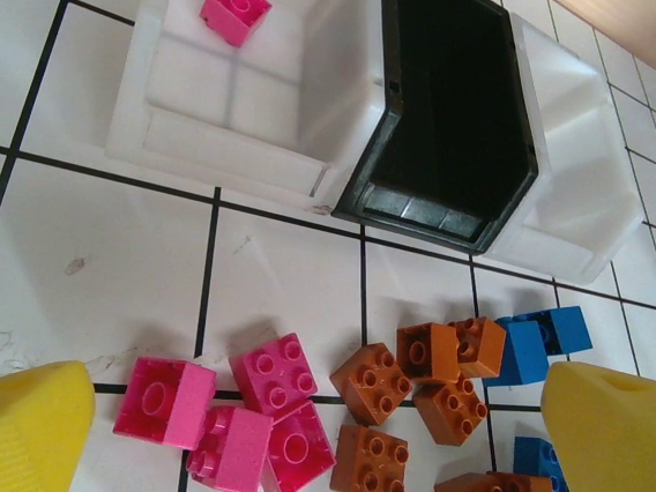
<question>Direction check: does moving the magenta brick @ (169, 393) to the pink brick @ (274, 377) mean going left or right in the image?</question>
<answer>Right</answer>
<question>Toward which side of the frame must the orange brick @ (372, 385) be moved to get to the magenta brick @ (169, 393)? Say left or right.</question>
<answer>Left</answer>
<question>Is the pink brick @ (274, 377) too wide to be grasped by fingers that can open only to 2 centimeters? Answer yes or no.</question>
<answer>Yes</answer>
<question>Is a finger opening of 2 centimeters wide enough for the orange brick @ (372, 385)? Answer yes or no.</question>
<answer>No</answer>
